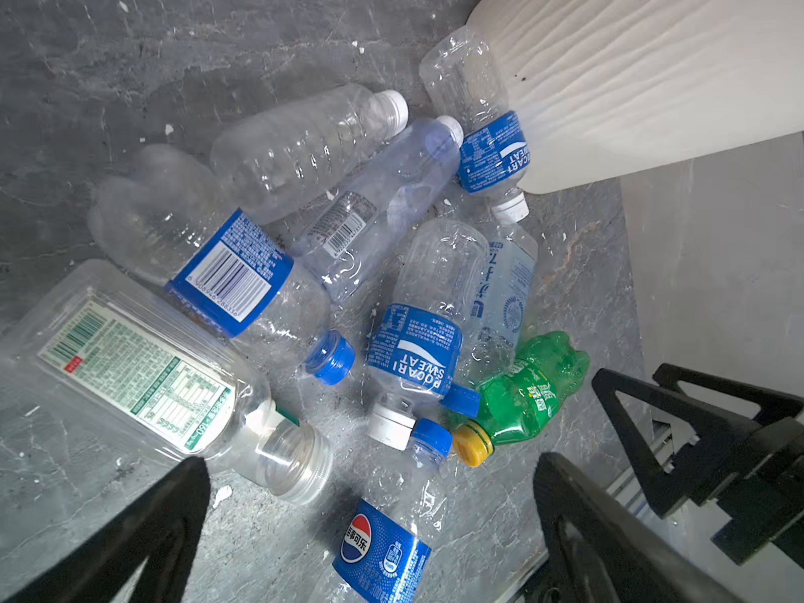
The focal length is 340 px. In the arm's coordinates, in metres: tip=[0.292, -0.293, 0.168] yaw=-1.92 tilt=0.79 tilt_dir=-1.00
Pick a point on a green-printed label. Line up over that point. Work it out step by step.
Green-printed label: pixel (171, 392)
Where the gripper would land: (267, 409)
Gap right in the image: about -0.047 m
Gap up in the image: about 0.014 m
Image right, in the arm's axes = (cos(yaw), sin(yaw)) = (cos(-1.92), sin(-1.92)) = (-0.342, -0.940)
Image up, in the arm's axes = (-sin(yaw), cos(yaw)) = (0.940, -0.342)
Move = gap right * image right + gap up * image up = -0.047 * (-0.342, -0.940) + 0.014 * (0.940, -0.342) = (0.029, 0.039) m
New position = tip + move = (0.292, -0.293) + (0.029, 0.039) = (0.321, -0.254) m
Distance to move = sqrt(0.029^2 + 0.039^2) = 0.049 m
Lined up to begin with (within 0.02 m)? 0.049 >= 0.02, so no
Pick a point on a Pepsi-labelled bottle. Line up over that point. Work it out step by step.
Pepsi-labelled bottle: pixel (382, 558)
Where the gripper would land: (267, 409)
Gap right in the image: about 0.077 m
Gap up in the image: about -0.093 m
Image right, in the arm's axes = (cos(yaw), sin(yaw)) = (cos(-1.92), sin(-1.92)) = (-0.342, -0.940)
Image up, in the arm's axes = (-sin(yaw), cos(yaw)) = (0.940, -0.342)
Move = gap right * image right + gap up * image up = 0.077 * (-0.342, -0.940) + (-0.093) * (0.940, -0.342) = (-0.114, -0.041) m
New position = tip + move = (0.292, -0.293) + (-0.114, -0.041) = (0.178, -0.334) m
Distance to move = sqrt((-0.114)^2 + (-0.041)^2) = 0.121 m
Lined up to begin with (within 0.02 m)? 0.121 >= 0.02, so no
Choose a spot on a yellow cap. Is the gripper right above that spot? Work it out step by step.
Yellow cap: pixel (472, 442)
Where the gripper would land: (267, 409)
Gap right in the image: about 0.171 m
Gap up in the image: about -0.044 m
Image right, in the arm's axes = (cos(yaw), sin(yaw)) = (cos(-1.92), sin(-1.92)) = (-0.342, -0.940)
Image up, in the arm's axes = (-sin(yaw), cos(yaw)) = (0.940, -0.342)
Move = gap right * image right + gap up * image up = 0.171 * (-0.342, -0.940) + (-0.044) * (0.940, -0.342) = (-0.100, -0.146) m
New position = tip + move = (0.292, -0.293) + (-0.100, -0.146) = (0.192, -0.439) m
Distance to move = sqrt((-0.100)^2 + (-0.146)^2) = 0.177 m
Lined up (within 0.02 m)? 0.177 >= 0.02, so no
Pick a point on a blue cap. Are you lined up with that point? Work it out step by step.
Blue cap: pixel (462, 400)
Where the gripper would land: (267, 409)
Gap right in the image: about 0.158 m
Gap up in the image: about -0.011 m (measured parallel to the ground, though from here the point appears above the landing spot)
Image right, in the arm's axes = (cos(yaw), sin(yaw)) = (cos(-1.92), sin(-1.92)) = (-0.342, -0.940)
Image up, in the arm's axes = (-sin(yaw), cos(yaw)) = (0.940, -0.342)
Move = gap right * image right + gap up * image up = 0.158 * (-0.342, -0.940) + (-0.011) * (0.940, -0.342) = (-0.064, -0.145) m
New position = tip + move = (0.292, -0.293) + (-0.064, -0.145) = (0.228, -0.438) m
Distance to move = sqrt((-0.064)^2 + (-0.145)^2) = 0.158 m
Lined up (within 0.02 m)? 0.158 >= 0.02, so no
